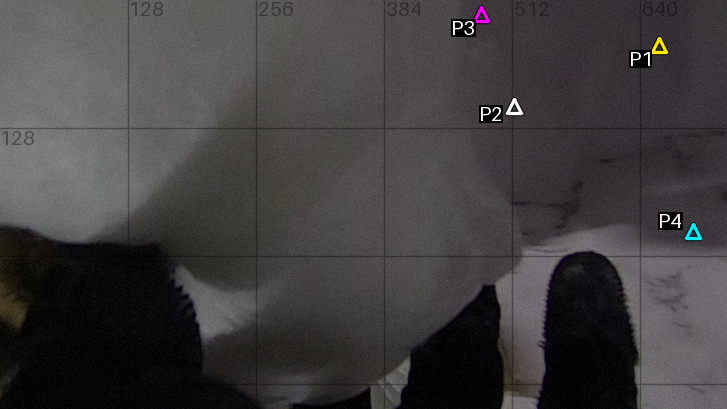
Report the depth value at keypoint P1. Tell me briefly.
From where the picture was taken, keypoint P1 is about 10.2cm away.
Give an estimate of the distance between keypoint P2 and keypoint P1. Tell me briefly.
The straight-line distance between keypoint P2 and keypoint P1 is 3.1cm.
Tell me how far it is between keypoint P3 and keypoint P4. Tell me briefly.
A straight line from keypoint P3 to keypoint P4 would be 7.6cm long.
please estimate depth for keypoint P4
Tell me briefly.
Looking through the camera, keypoint P4 is about 13.6cm away.
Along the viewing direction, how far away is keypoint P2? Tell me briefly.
In this image, the depth of keypoint P2 is roughly 12.5cm.
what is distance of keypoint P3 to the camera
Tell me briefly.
From the viewpoint of this photo, keypoint P3 is 10.9cm away.
